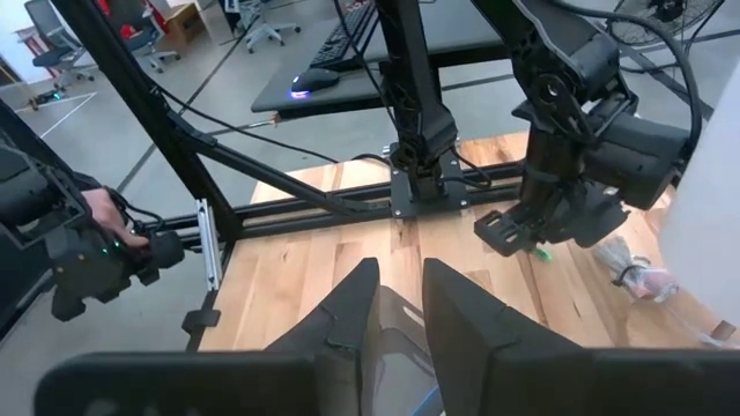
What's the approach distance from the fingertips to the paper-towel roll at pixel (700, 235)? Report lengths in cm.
~13.4 cm
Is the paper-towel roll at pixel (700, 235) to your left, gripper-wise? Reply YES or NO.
NO
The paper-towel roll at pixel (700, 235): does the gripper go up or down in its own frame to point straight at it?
down
